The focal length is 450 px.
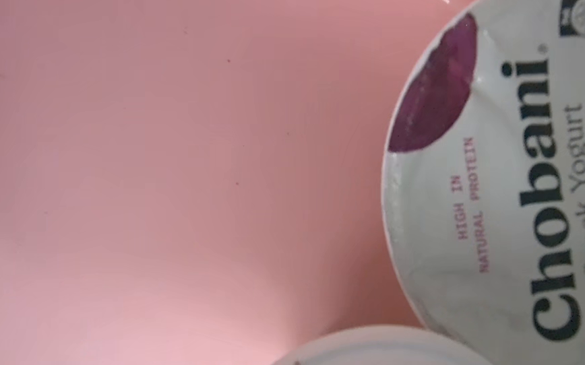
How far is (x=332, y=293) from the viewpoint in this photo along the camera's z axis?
14.6 centimetres

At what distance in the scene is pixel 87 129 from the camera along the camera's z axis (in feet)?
0.505

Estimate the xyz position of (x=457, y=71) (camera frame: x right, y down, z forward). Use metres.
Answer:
(0.039, -0.024, 0.102)

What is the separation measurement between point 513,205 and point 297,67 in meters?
0.082

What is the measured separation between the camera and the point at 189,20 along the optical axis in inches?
6.08

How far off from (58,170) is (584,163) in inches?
5.85

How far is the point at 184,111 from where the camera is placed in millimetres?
153

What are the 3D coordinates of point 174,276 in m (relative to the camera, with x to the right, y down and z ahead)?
(-0.035, 0.028, 0.150)

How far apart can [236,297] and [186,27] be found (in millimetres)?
80

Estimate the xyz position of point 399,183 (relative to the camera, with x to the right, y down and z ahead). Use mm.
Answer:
(25, 0, 102)

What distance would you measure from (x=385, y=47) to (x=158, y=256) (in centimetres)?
9.5

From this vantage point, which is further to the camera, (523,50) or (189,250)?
(189,250)

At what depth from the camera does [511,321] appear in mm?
96

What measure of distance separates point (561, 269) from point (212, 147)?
10.7 cm

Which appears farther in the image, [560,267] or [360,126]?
[360,126]

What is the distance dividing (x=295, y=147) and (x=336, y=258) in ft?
0.118

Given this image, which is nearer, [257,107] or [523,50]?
[523,50]

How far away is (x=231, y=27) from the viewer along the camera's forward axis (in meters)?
0.154

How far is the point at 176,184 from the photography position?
151mm

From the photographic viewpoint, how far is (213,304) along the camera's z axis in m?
0.148

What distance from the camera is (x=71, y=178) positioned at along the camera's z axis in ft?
0.503
